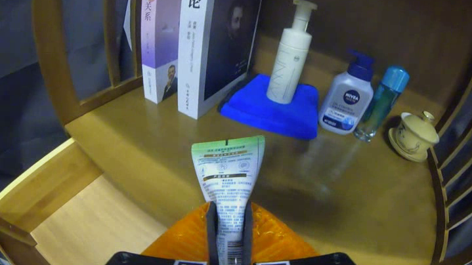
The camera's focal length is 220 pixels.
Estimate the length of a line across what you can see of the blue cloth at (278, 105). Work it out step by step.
Real size ≈ 12.6 cm
Edges: (232, 95), (317, 114)
Apparent size = √((317 − 232)² + (114 − 95)²) = 87 px
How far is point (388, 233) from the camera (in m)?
0.155
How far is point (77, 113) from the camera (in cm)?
24.5
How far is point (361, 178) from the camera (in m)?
0.225
